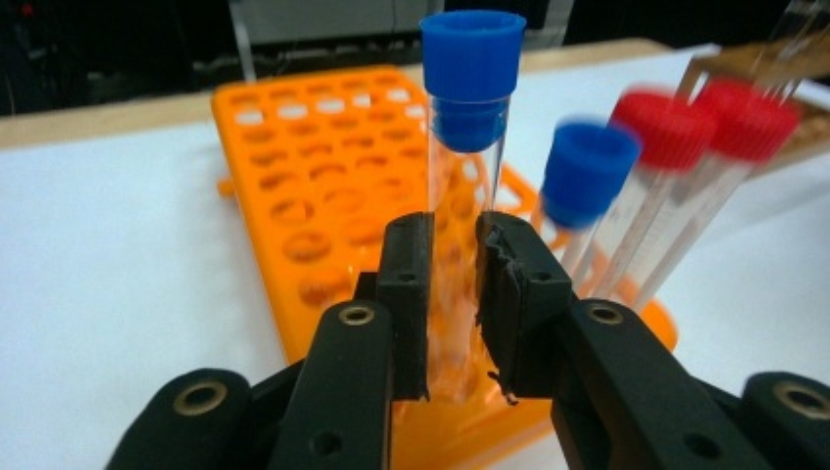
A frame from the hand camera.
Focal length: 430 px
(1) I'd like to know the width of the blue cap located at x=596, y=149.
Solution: 15 mm
